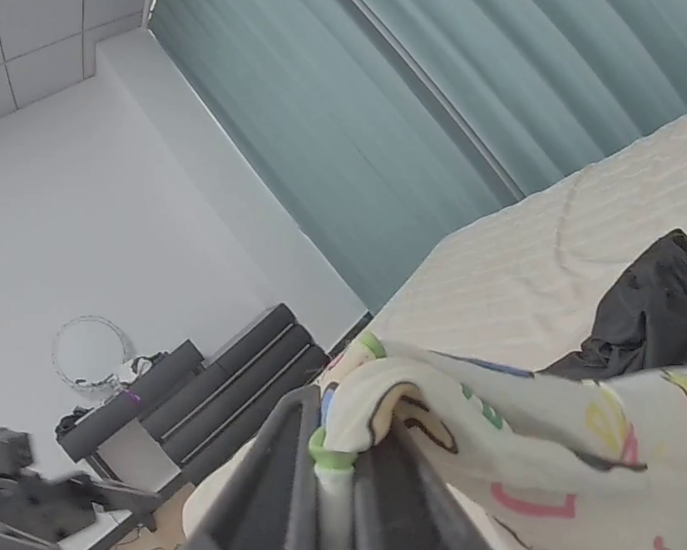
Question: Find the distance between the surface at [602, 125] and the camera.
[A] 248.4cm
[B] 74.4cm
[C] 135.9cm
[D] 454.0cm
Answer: [C] 135.9cm

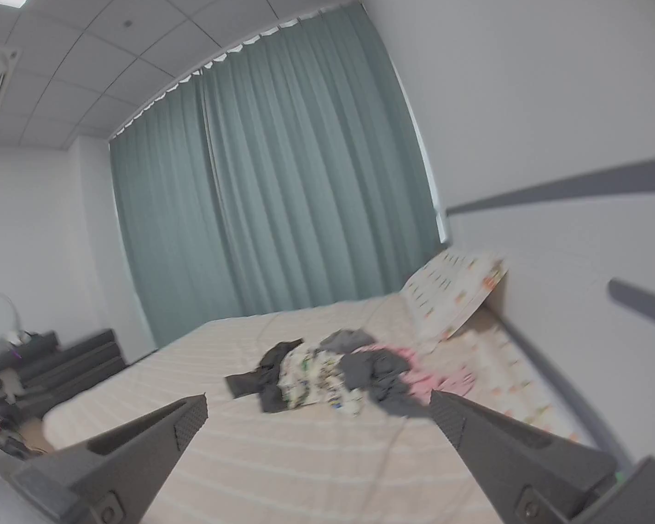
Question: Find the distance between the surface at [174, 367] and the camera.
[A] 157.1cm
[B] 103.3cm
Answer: [B] 103.3cm

